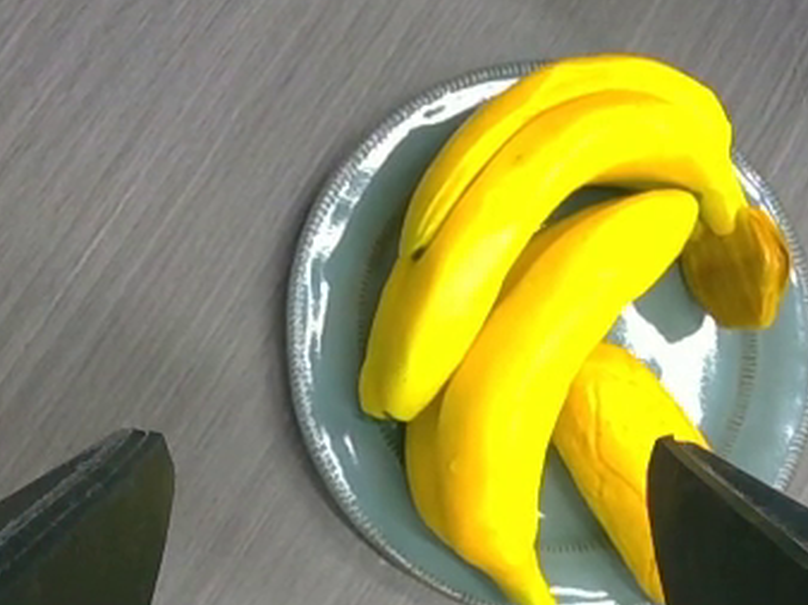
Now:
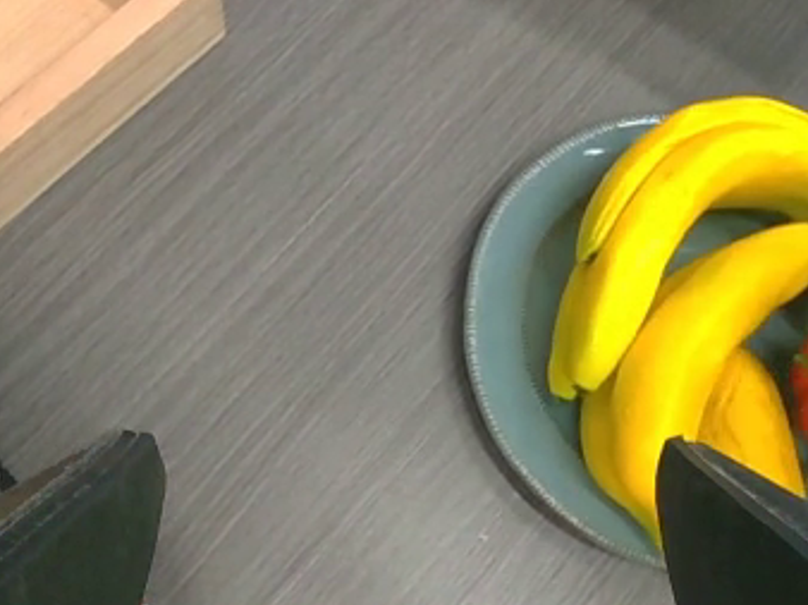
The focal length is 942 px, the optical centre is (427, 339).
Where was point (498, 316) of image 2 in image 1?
[332, 359]
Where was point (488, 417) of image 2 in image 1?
[336, 486]
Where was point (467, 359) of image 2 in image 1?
[298, 413]
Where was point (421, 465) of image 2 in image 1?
[265, 548]
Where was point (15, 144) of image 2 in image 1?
out of view
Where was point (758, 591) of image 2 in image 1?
on the gripper
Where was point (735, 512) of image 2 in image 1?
on the gripper
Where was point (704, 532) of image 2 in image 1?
on the gripper
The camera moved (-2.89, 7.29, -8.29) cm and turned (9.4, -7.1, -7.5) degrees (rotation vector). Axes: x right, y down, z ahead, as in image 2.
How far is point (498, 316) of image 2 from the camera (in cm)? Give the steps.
Match in image 1: (332, 359)
Lens distortion: small
Without the rotation = (332, 359) rotated by (-9.4, 7.1, 7.5) degrees = (436, 510)
Parallax in y = 510 - 316 = 194 px
Pixels from centre = 510 - 339 = 171 px
Depth = (focal length · move down - pixels from centre · move ahead) / parallax = (942 · 7.29 - 171 · (-8.29)) / 194 = (6867.18 - (-1417.59)) / 194 = 8284.77 / 194 = 42.7 cm
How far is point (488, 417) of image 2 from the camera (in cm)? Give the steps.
Match in image 1: (336, 486)
Lens distortion: small
Without the rotation = (336, 486) rotated by (-9.4, 7.1, 7.5) degrees = (422, 642)
Parallax in y = 642 - 417 = 225 px
Pixels from centre = 642 - 339 = 303 px
Depth = (focal length · move down - pixels from centre · move ahead) / parallax = (942 · 7.29 - 303 · (-8.29)) / 225 = (6867.18 - (-2511.87)) / 225 = 9379.05 / 225 = 41.7 cm
